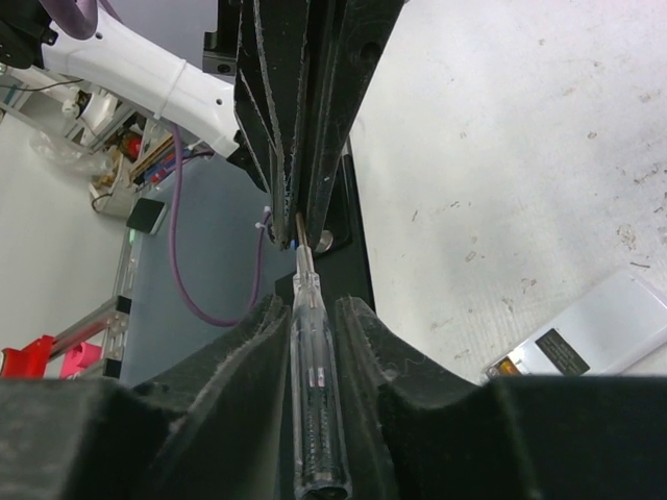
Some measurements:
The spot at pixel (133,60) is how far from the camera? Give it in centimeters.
I'd estimate 42.1 cm.
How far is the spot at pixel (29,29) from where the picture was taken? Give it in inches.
14.8 in from the camera.
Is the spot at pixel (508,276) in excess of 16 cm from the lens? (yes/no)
yes
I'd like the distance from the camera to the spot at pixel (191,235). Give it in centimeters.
Roughly 78.6 cm from the viewpoint.
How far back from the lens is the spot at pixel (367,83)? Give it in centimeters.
It's about 16.9 cm away.
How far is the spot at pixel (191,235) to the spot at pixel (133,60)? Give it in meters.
That's roughly 0.400 m.
